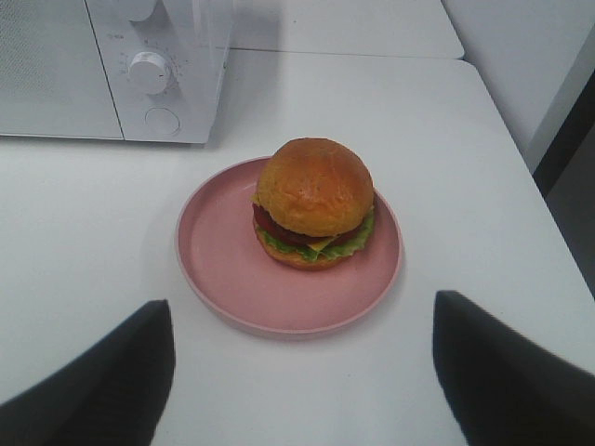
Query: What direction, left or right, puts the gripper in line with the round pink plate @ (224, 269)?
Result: left
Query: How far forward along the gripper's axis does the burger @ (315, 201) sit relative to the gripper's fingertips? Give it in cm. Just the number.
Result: 24.4
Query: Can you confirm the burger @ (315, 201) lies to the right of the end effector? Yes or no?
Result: yes
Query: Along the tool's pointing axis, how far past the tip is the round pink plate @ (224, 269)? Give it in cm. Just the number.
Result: 27.1
